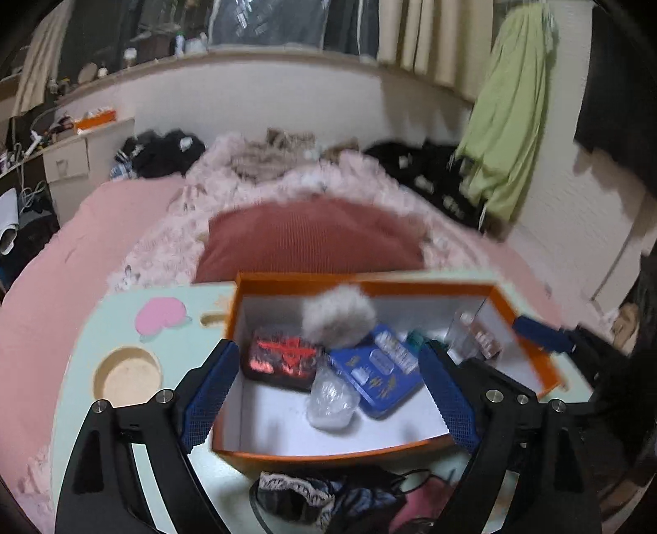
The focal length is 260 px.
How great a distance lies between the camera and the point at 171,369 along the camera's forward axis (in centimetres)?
17.0

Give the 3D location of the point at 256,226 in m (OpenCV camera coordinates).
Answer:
(-0.097, -0.054, 0.331)

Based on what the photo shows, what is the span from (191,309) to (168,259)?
31.1 cm

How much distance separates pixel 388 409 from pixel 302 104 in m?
1.262

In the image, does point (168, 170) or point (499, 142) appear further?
point (168, 170)

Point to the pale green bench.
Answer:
(81, 349)

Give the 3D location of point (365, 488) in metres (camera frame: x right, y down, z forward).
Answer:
(0.018, 0.108, 0.089)

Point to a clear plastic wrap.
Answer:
(332,397)

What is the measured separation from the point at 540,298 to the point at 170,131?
170.5cm

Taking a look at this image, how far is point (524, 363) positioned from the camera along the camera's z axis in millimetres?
164

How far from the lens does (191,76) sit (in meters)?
0.856

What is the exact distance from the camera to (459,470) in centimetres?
12.8

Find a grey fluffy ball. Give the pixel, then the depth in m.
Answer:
[339, 315], 0.177 m

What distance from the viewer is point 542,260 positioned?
0.728 metres

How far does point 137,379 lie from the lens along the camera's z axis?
157mm

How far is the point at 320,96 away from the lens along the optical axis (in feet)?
3.388

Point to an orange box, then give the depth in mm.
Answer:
[533, 353], 159 mm

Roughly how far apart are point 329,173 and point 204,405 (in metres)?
0.570

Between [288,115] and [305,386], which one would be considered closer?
[305,386]

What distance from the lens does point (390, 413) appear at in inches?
6.64

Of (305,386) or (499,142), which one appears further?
(499,142)
